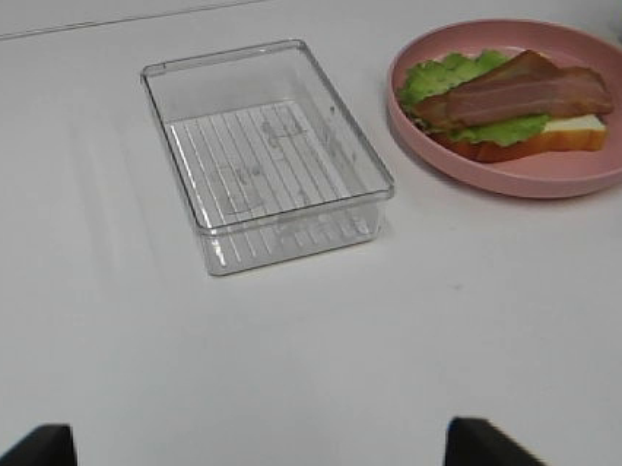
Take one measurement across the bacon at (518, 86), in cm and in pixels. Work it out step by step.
Real size: about 13.0 cm
Edge pixels: (437, 95), (601, 78)
Size in pixels = sqrt((601 - 437)^2 + (95 - 78)^2) = 165 px
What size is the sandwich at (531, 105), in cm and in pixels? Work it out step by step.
Real size: about 15.9 cm
Edge pixels: (400, 105), (612, 105)
Size in pixels = 612 - 400 = 212 px
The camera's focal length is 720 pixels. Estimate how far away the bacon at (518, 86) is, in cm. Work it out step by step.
Depth = focal length * real size / size in pixels = 720 * 13.0 / 165 = 56.7 cm
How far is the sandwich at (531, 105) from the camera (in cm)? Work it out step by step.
Depth = focal length * real size / size in pixels = 720 * 15.9 / 212 = 54.0 cm
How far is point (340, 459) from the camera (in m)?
0.391
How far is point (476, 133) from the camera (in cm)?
53.5
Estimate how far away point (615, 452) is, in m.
0.394
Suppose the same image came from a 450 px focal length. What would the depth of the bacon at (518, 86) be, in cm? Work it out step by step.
Depth = focal length * real size / size in pixels = 450 * 13.0 / 165 = 35.5 cm
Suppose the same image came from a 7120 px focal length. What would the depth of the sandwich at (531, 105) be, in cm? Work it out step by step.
Depth = focal length * real size / size in pixels = 7120 * 15.9 / 212 = 534.0 cm
